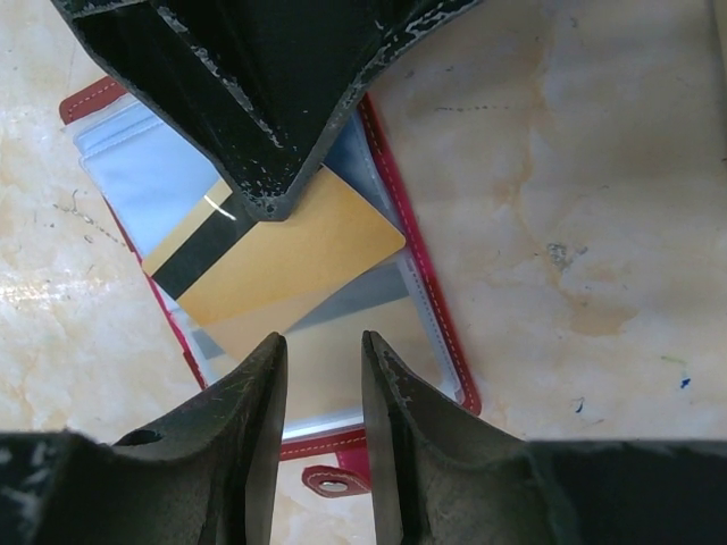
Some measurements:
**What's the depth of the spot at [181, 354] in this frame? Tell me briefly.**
19.7 centimetres.

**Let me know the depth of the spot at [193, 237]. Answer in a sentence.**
I'd estimate 16.9 centimetres.

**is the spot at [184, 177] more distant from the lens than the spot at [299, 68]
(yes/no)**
yes

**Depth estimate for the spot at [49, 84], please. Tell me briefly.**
16.8 centimetres, roughly.

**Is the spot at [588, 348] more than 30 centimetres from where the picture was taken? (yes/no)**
no

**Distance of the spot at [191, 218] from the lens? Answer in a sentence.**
The spot at [191, 218] sits about 16.7 centimetres away.

